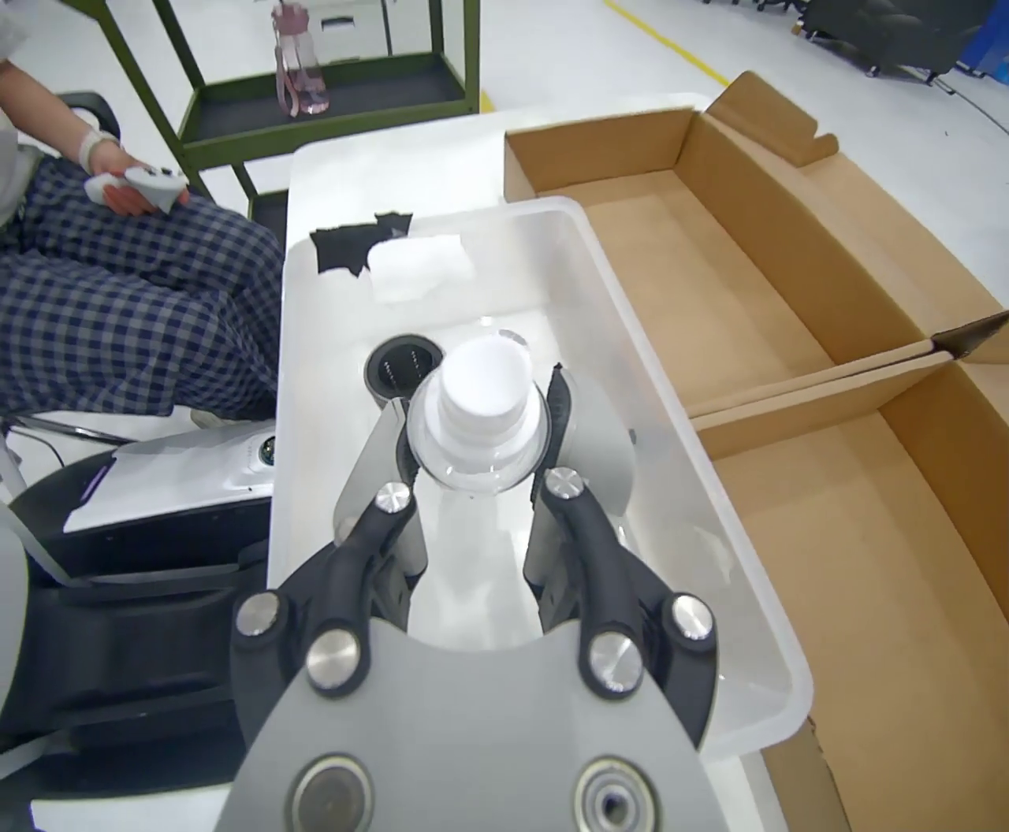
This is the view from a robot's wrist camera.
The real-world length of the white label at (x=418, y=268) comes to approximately 69 millimeters.
